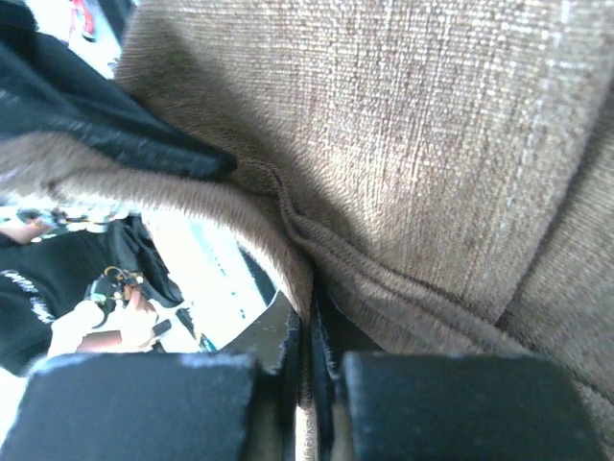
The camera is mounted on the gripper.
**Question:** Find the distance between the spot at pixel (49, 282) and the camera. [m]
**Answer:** Roughly 0.808 m.

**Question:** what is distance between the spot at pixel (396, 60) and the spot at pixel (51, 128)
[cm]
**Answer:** Roughly 7.3 cm.

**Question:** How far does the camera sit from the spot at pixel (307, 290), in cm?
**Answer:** Roughly 10.9 cm.

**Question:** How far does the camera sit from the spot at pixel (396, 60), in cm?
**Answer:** Roughly 6.9 cm.

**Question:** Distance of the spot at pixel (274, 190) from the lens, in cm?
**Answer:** Roughly 11.4 cm.

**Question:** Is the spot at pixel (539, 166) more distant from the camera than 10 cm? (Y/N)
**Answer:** N.

